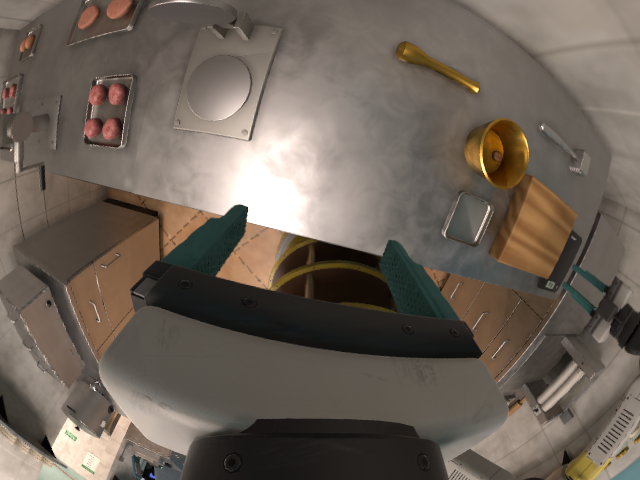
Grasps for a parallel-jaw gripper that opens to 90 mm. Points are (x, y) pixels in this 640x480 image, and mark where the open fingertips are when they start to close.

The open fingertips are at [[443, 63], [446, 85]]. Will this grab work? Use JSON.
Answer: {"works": true}

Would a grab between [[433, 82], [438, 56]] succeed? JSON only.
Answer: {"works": true}

